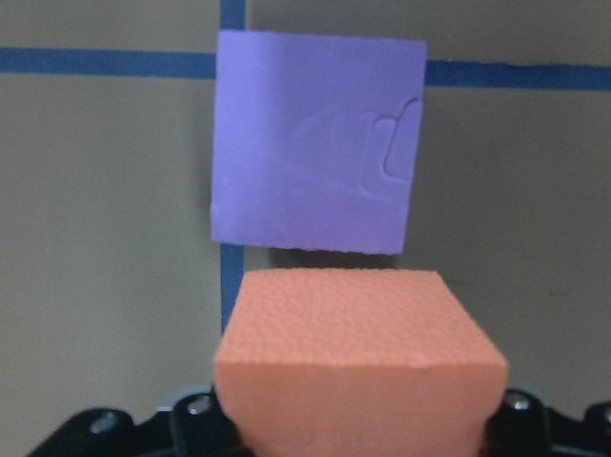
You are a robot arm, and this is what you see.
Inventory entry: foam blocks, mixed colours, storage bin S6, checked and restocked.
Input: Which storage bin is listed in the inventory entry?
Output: Bin S6
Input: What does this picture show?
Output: It shows an orange block at a gripper, with a purple block on a grey surface marked with blue lines.
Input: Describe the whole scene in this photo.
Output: A camera looks down at a plain greyish surface marked with crossing blue lines. A purple block sits over the lines, and an orange block is nearer the camera, between the dark fingers of a gripper.
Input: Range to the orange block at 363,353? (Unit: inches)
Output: ~4 in
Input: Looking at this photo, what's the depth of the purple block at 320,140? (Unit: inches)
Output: ~6 in
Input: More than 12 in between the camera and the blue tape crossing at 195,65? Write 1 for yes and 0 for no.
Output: 0
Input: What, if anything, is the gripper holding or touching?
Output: It appears to be holding the orange block.
